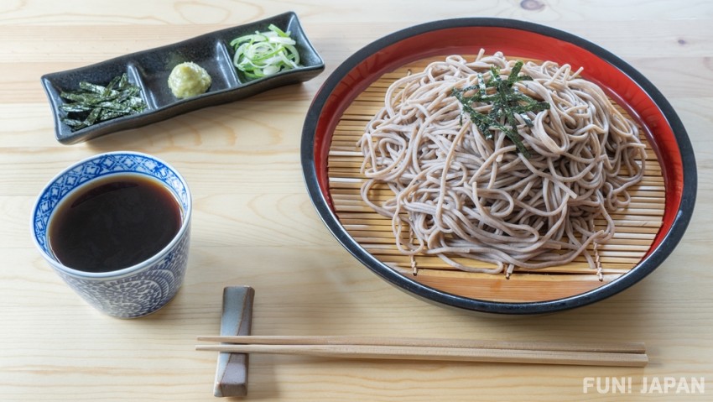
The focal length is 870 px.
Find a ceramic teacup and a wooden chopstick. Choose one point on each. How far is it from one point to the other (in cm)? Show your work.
Ceramic teacup: pixel (132, 278), depth ≈ 38.9 cm
Wooden chopstick: pixel (437, 349), depth ≈ 41.1 cm
Difference in the image plane ≈ 14.3 cm
Depth difference = 41.1 − 38.9 = 2.2 cm
Distance = √(difference in the image plane² + depth difference²) = √(14.3² + 2.2²) = 14.5 cm
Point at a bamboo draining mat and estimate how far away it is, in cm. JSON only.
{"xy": [471, 283], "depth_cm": 43.0}
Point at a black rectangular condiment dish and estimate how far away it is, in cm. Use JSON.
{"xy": [162, 65], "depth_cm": 54.8}
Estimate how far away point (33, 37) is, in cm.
56.8
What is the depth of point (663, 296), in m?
0.444
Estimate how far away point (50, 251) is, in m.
0.399
